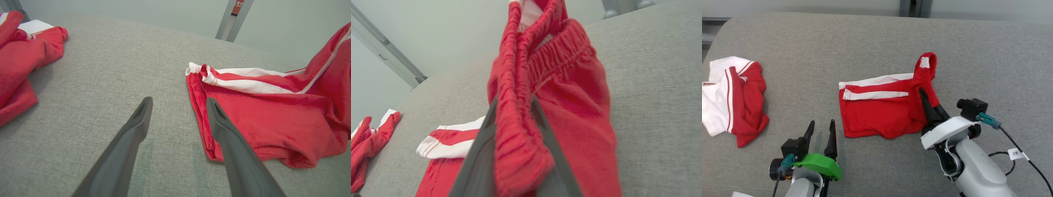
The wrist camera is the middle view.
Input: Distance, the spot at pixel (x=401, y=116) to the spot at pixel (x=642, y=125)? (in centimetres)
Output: About 47.9 cm.
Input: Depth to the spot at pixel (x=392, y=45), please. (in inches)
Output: About 37.6 in.
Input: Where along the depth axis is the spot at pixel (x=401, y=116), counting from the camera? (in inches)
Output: About 18.1 in.
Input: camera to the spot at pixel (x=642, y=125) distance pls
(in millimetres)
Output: About 172 mm.
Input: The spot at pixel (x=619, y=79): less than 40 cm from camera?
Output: Yep.
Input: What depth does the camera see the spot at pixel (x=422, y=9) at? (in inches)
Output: About 29.7 in.
